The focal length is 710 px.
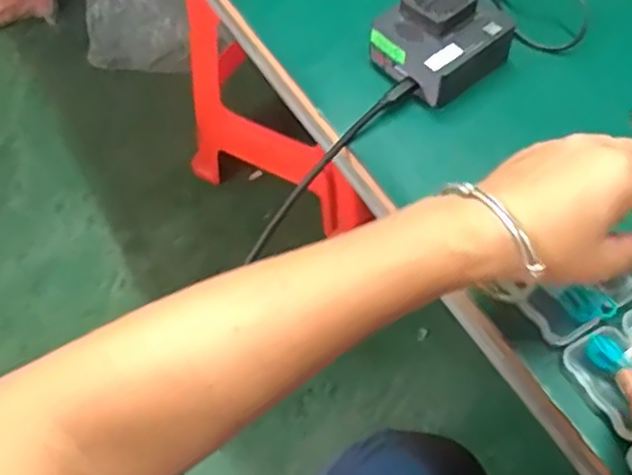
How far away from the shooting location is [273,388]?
29.4 cm

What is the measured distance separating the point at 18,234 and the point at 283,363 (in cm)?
124.0

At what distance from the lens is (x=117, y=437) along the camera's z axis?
0.858 feet

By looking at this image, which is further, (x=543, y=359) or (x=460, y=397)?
(x=460, y=397)

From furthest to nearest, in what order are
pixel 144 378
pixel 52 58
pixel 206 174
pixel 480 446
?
pixel 52 58
pixel 206 174
pixel 480 446
pixel 144 378

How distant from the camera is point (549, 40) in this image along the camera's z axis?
510 mm

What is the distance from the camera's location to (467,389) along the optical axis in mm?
1124

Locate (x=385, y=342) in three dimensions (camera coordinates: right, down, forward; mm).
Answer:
(112, 168, 1145)

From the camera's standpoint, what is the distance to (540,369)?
1.265 ft

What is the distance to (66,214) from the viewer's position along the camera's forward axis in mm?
1378

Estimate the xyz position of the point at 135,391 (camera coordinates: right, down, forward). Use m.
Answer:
(-0.067, 0.057, 0.266)

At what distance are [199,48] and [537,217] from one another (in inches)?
35.01

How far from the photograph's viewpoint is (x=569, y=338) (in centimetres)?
37.9

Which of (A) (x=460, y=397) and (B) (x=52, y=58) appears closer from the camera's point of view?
(A) (x=460, y=397)

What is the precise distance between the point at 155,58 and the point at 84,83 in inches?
6.60

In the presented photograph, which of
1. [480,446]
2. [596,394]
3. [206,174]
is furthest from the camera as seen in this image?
[206,174]

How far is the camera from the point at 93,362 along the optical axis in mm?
274

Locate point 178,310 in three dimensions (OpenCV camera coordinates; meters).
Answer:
(-0.057, 0.030, 0.294)

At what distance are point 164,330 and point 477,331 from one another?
7.34 inches

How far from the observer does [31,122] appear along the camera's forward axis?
4.632 feet

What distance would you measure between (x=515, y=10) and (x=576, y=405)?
0.309m

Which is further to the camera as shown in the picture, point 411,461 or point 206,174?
point 206,174

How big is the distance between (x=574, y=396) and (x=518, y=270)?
107mm
